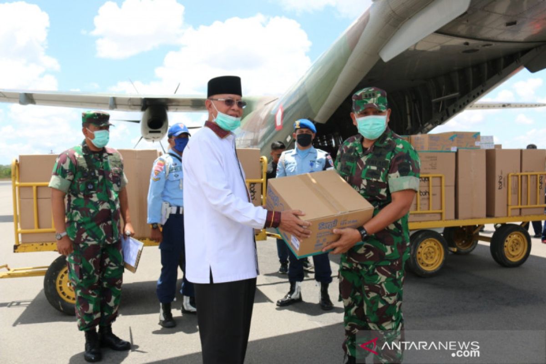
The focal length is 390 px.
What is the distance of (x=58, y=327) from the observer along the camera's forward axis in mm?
3812

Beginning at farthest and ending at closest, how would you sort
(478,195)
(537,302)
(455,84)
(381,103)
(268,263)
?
(455,84) → (268,263) → (478,195) → (537,302) → (381,103)

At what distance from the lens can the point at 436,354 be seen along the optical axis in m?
3.12

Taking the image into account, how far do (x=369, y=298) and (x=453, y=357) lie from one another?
1.23m

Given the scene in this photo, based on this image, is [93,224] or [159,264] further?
[159,264]

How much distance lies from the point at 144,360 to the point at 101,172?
1595 mm

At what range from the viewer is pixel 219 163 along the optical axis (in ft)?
6.95

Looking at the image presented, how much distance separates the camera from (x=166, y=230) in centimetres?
398

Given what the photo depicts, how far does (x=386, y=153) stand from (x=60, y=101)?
16.1 m

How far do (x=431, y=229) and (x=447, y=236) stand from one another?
153 centimetres

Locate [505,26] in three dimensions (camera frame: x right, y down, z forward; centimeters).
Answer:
(349, -234, 581)

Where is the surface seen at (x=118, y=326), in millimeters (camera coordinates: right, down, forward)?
(-1545, 1445, 3887)

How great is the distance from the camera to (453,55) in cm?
716

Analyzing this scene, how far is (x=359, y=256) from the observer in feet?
8.26

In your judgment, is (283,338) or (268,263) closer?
(283,338)

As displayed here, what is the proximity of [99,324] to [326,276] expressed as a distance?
2.30 meters

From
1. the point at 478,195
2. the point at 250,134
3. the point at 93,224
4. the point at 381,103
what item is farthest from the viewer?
the point at 250,134

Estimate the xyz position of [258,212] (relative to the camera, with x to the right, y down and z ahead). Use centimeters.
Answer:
(-8, 16, 207)

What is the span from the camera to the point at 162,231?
3998mm

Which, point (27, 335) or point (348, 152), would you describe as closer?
point (348, 152)

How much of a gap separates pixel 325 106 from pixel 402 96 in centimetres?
301

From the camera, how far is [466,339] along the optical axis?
342 centimetres

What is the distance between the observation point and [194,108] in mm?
16953
